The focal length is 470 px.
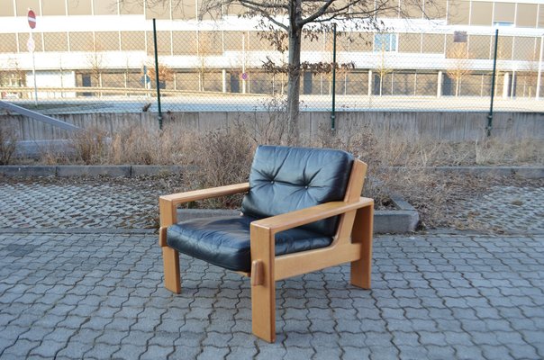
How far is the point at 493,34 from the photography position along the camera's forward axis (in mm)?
12492

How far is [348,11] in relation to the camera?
293 inches

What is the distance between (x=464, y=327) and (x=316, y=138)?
14.7ft

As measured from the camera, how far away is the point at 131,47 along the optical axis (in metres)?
37.7

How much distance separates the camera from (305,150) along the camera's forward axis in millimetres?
3863

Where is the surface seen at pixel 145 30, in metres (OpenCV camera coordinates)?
(-9.99, -11.83, 37.38)

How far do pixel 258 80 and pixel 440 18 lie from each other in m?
9.33

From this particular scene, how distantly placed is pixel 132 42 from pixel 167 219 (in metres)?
37.5

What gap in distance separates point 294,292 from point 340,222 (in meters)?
0.71

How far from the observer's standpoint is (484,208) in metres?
6.10

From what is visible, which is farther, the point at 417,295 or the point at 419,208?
the point at 419,208

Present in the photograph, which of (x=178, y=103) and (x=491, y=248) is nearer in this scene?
(x=491, y=248)

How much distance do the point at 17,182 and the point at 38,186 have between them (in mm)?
631

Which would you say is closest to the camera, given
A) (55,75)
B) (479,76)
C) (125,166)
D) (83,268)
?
(83,268)

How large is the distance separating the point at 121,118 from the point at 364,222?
24.9 feet

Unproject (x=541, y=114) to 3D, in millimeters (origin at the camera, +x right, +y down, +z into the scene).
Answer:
(6407, -1551, 11250)

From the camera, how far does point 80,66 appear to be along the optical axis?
3934 centimetres

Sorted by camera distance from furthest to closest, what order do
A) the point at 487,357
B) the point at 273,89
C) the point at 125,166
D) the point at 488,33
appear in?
the point at 488,33, the point at 273,89, the point at 125,166, the point at 487,357

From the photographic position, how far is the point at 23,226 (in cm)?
551

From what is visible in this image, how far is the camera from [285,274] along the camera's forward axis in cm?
305

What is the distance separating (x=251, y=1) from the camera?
7277 millimetres

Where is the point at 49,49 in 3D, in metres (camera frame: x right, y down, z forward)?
(-19.05, -11.20, 40.47)
